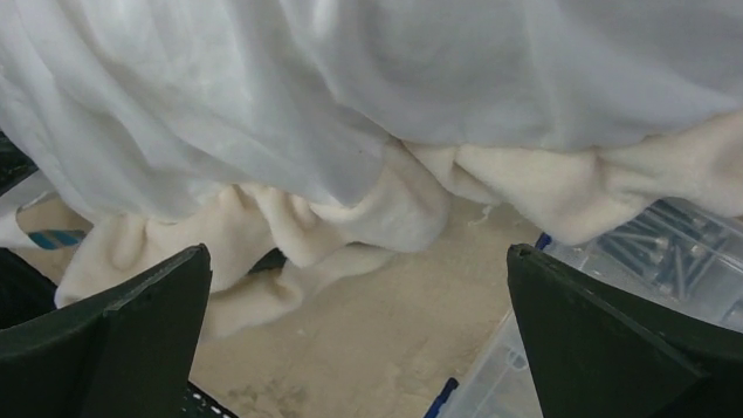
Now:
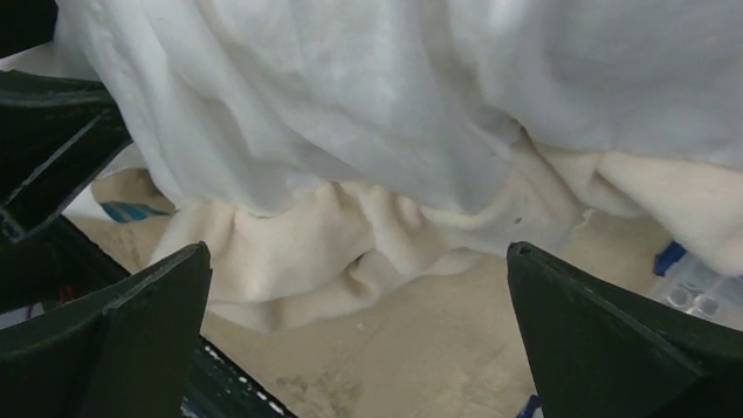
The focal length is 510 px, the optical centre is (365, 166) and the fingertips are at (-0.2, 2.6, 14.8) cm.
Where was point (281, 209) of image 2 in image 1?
[186, 214]
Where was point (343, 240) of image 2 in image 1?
[248, 240]
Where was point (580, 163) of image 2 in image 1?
[441, 156]
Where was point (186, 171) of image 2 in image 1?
[93, 188]
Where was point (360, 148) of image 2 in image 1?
[241, 150]
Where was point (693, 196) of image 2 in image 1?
[530, 177]
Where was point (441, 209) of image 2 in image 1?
[323, 203]
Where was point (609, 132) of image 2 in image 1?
[455, 127]
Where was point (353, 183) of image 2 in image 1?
[249, 185]
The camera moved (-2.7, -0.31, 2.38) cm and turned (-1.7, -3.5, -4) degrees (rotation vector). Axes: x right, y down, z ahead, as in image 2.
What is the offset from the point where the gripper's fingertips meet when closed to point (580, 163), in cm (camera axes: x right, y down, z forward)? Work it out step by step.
In image 1: (441, 156)
Lens distortion: small
With the camera's turn undone = (441, 156) rotated by (1.7, 3.5, 4) degrees = (474, 147)
Shift in x = 474 - 580 = -106 px
Pixels from centre = 474 - 365 = 109 px
Depth = (focal length * move right - pixels from centre * move ahead) / shift = (510 * (-2.7) - 109 * 2.38) / (-106) = (-1377 - 259.42) / (-106) = -1636.42 / (-106) = 15.4 cm
Right of the camera = (x - centre x) * depth / focal length = (580 - 365) * 15.4 / 510 = 6.5 cm
Down from the camera = (y - centre y) * depth / focal length = (163 - 166) * 15.4 / 510 = -0.1 cm
From the fingertips = (right, down, depth) - fingertips = (6.5, -0.1, 15.4) - (-0.2, 2.6, 14.8) = (6.7, -2.7, 0.6) cm
Would the fingertips close on that exact spot? no
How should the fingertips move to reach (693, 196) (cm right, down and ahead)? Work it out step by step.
In image 1: (530, 177)
Lens distortion: small
With the camera's turn undone = (530, 177) rotated by (1.7, 3.5, 4) degrees = (564, 175)
Shift in x = 564 - 693 = -129 px
Pixels from centre = 564 - 365 = 199 px
Depth = (focal length * move right - pixels from centre * move ahead) / shift = (510 * (-2.7) - 199 * 2.38) / (-129) = (-1377 - 473.62) / (-129) = -1850.62 / (-129) = 14.3 cm
Right of the camera = (x - centre x) * depth / focal length = (693 - 365) * 14.3 / 510 = 9.2 cm
Down from the camera = (y - centre y) * depth / focal length = (196 - 166) * 14.3 / 510 = 0.8 cm
From the fingertips = (right, down, depth) - fingertips = (9.2, 0.8, 14.3) - (-0.2, 2.6, 14.8) = (9.4, -1.8, -0.5) cm
Would the fingertips close on that exact spot? no
